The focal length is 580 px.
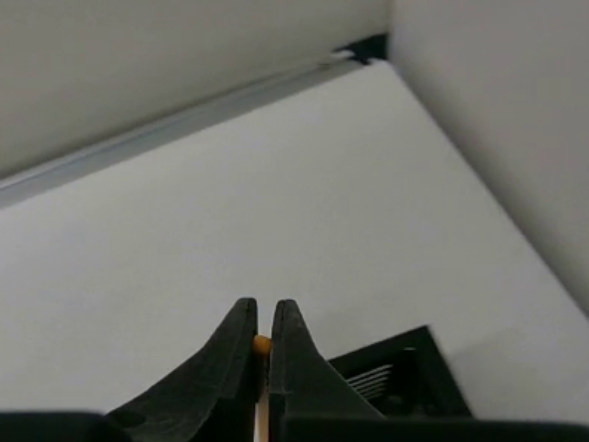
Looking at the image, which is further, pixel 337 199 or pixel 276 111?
pixel 276 111

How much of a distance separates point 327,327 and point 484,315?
5.12 inches

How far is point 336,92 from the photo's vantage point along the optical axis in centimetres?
62.0

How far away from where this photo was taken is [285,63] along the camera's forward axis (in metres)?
0.643

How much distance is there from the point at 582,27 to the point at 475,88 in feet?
0.505

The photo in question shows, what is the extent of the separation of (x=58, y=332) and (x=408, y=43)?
45.1 centimetres

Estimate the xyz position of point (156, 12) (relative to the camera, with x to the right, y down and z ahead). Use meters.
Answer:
(-0.123, -0.186, 0.523)

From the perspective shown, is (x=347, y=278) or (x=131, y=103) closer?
(x=347, y=278)

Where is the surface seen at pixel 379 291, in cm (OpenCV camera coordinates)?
(7.2, 6.0, 49.5)

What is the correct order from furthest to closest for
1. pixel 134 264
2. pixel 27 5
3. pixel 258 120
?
pixel 258 120
pixel 134 264
pixel 27 5

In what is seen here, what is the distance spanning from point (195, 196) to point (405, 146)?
0.692ft

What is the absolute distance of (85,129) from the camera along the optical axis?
599 mm

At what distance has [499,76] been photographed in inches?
19.40

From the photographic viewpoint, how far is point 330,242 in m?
0.523

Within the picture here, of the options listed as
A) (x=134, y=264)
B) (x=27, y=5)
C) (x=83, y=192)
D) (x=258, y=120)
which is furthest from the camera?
(x=258, y=120)

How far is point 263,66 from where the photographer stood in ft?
2.080

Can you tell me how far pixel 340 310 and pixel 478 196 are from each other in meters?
0.172

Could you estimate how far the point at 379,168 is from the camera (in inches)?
22.21

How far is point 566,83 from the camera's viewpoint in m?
0.417

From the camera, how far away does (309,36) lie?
62.7 cm

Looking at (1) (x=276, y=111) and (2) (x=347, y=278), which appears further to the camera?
(1) (x=276, y=111)

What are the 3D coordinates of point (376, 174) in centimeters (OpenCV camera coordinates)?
(7.8, -4.4, 56.0)

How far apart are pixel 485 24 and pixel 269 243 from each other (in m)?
0.260
